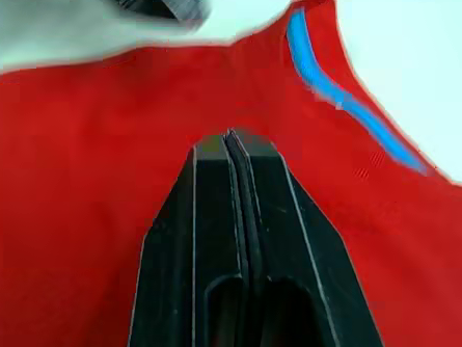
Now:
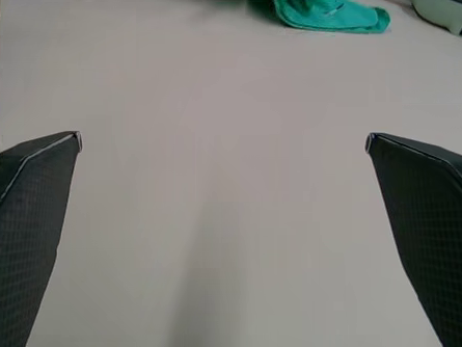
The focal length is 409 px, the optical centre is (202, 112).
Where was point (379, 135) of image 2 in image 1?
on the gripper
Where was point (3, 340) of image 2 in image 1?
on the gripper
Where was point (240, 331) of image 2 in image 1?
out of view
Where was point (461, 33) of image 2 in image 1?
out of view
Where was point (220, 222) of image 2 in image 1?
out of view
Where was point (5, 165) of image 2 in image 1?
on the gripper
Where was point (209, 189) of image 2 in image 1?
out of view
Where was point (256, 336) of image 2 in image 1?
out of view
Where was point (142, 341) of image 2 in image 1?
out of view
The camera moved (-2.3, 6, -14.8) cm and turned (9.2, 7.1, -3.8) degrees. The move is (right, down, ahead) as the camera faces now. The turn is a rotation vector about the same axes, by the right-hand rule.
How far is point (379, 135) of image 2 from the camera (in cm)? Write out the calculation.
Match in image 1: it moves with the camera, so can't triangulate
Depth ≈ 10.2 cm
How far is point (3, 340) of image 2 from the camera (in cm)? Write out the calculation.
Match in image 1: it moves with the camera, so can't triangulate
Depth ≈ 6.0 cm
